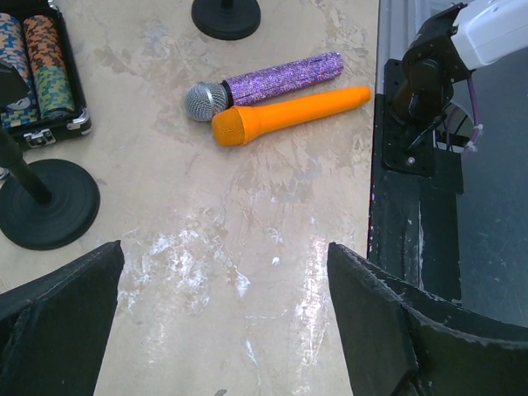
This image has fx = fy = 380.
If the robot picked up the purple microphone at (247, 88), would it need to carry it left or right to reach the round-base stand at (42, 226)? Left.
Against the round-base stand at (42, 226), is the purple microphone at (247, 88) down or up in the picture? Up.
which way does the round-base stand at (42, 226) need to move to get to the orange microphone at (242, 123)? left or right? Right.
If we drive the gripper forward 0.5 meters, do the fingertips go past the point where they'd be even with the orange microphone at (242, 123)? Yes.
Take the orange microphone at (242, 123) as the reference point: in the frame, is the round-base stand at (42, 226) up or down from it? Down.
